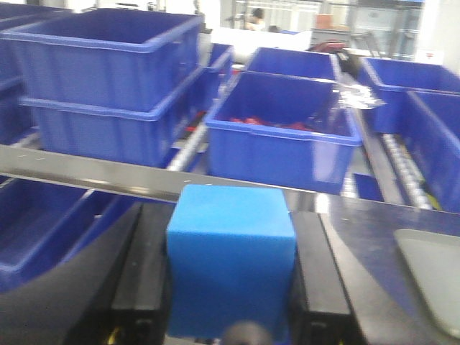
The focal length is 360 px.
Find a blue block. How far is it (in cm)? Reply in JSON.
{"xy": [232, 236], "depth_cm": 9.1}
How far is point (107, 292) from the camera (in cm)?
7.7
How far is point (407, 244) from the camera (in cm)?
62.6
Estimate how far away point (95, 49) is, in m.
0.791
